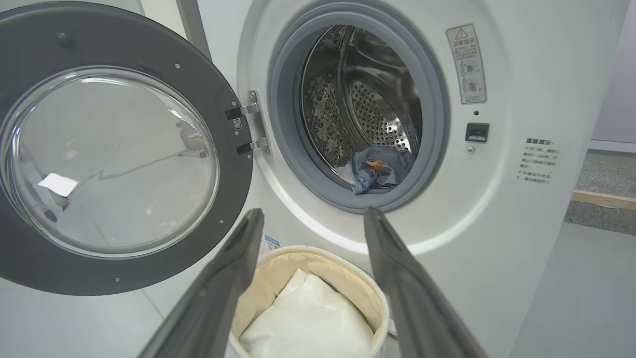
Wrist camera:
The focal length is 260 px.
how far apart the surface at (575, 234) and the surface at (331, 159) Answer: 31.6 in
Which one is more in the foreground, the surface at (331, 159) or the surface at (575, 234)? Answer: the surface at (331, 159)
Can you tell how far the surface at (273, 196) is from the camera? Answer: 24.3 in
